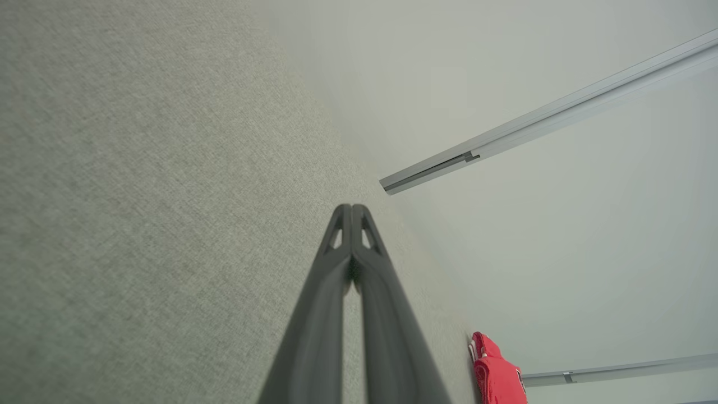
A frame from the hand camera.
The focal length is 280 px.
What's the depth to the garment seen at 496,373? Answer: 43.1 cm
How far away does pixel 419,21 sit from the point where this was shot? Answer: 56.7 cm
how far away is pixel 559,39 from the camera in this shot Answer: 53.7 cm
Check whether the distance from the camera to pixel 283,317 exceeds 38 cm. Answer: No
